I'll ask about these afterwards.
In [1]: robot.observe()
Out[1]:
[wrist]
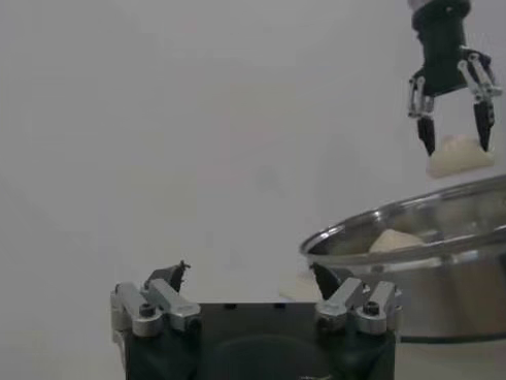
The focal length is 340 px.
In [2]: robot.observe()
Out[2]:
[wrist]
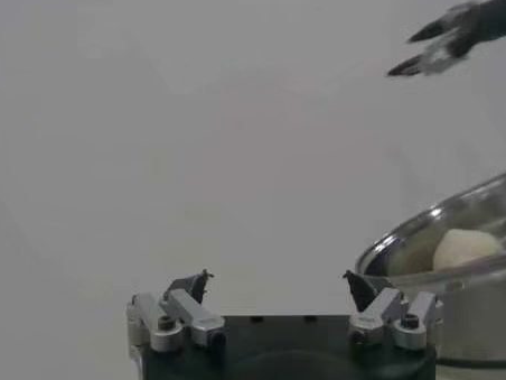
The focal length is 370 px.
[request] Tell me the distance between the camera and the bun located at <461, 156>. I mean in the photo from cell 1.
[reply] The camera is 43.5 centimeters from the bun located at <461, 156>.
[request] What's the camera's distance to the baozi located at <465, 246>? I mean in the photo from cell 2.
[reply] The camera is 40.0 centimeters from the baozi located at <465, 246>.
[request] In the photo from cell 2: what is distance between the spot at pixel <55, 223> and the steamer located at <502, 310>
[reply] 57.3 centimeters
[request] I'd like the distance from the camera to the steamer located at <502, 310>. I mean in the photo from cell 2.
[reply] It's roughly 22.6 centimeters from the lens.
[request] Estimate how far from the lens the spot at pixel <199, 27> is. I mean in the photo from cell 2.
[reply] Roughly 67.1 centimeters from the viewpoint.
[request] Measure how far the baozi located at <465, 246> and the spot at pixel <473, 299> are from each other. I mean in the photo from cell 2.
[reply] Approximately 18.8 centimeters.
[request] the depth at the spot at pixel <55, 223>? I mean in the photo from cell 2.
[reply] About 56.7 centimeters from the camera.
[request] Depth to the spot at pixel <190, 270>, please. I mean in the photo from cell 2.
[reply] Depth: 59.5 centimeters.
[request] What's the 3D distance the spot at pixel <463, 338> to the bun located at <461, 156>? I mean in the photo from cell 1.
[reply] Approximately 26.1 centimeters.
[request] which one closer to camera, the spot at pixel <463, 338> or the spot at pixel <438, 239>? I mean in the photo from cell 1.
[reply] The closer one is the spot at pixel <463, 338>.
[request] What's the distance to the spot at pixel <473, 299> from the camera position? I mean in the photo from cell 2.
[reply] About 23.5 centimeters.
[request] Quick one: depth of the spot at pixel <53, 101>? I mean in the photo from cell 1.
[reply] 56.6 centimeters from the camera.
